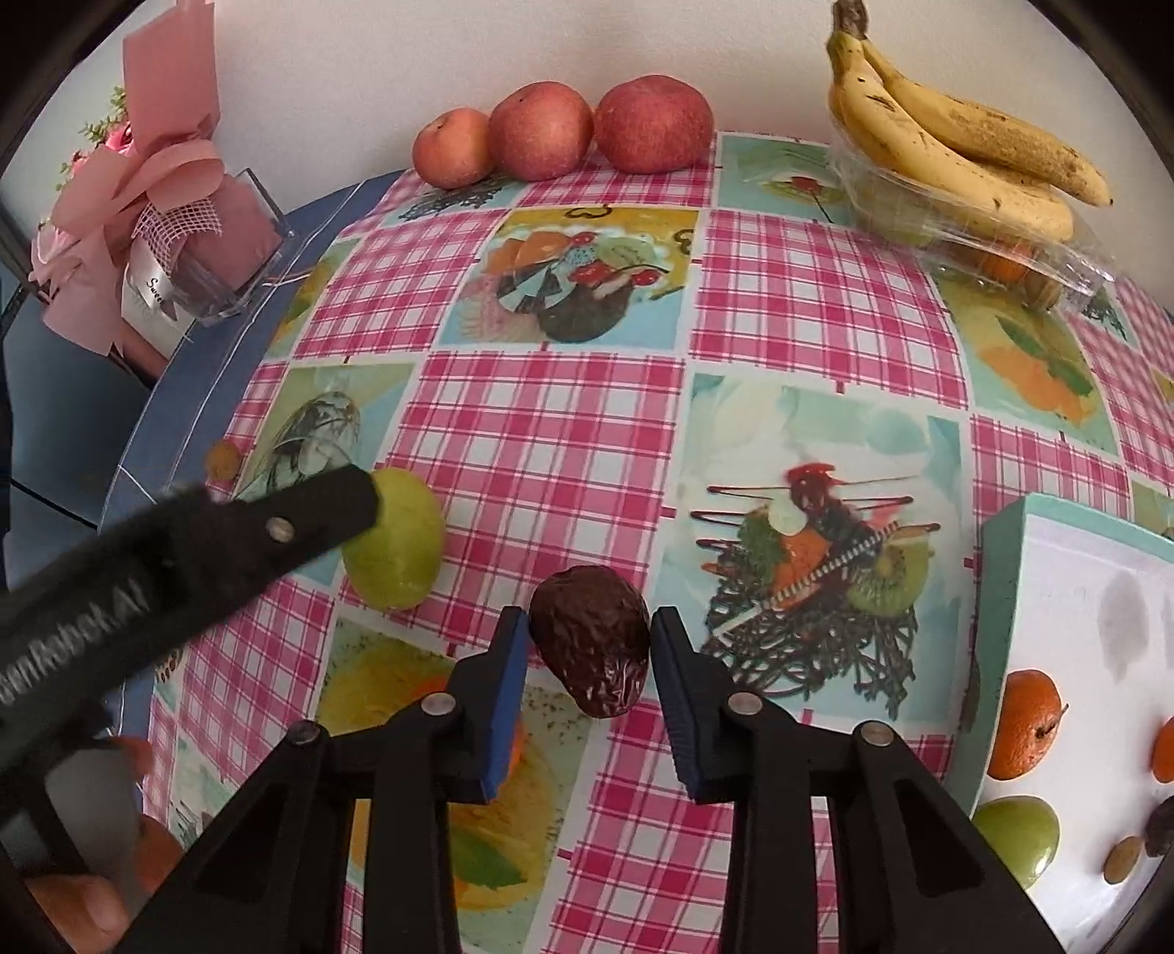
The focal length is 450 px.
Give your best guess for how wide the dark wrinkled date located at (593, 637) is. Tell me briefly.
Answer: Around 1.2 inches, I'd say.
